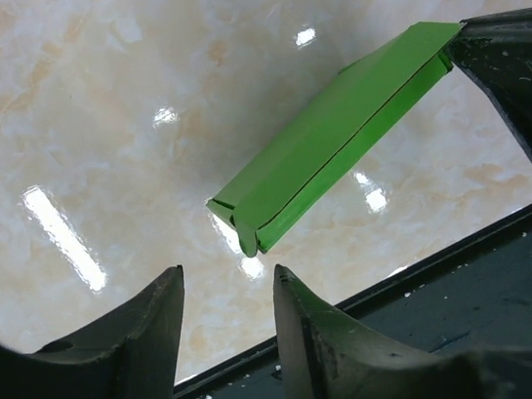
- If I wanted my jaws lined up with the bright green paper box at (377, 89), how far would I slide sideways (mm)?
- Roughly 65 mm to the right.
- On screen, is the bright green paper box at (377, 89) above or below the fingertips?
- The bright green paper box at (377, 89) appears above the fingertips in the 2D image.
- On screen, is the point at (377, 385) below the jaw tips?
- Yes.
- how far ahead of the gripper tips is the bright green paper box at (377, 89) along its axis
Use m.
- 0.072 m from the fingertips.
